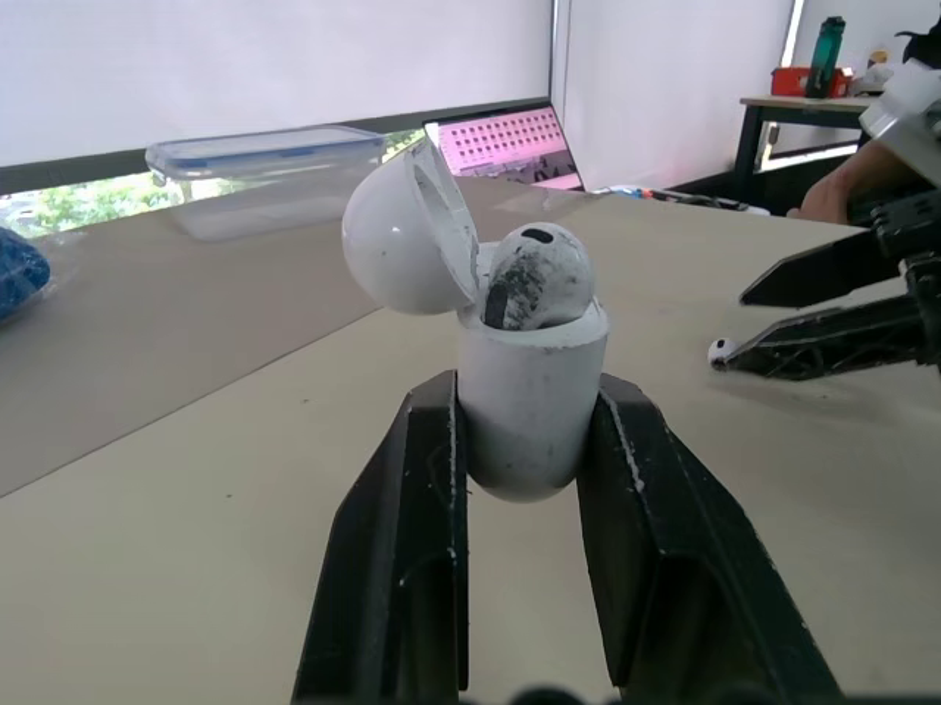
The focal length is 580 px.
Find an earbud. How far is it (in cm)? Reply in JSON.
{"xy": [540, 287], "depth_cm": 7.1}
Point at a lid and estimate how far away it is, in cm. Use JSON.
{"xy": [171, 157], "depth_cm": 47.3}
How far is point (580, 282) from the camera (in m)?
0.07
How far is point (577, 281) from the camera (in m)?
0.07
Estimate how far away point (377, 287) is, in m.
0.07
